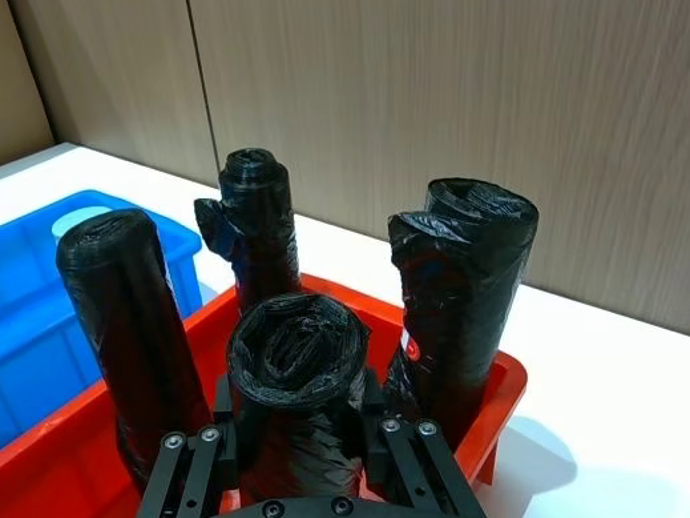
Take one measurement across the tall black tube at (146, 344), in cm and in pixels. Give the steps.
Actual span ~ 3.9 cm
Edges: (99, 361), (183, 332)
Span in the image = sqrt((183 - 99)**2 + (361 - 332)**2) = 89 px
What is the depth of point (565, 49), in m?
0.329
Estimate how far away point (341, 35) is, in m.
0.438
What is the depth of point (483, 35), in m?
0.360
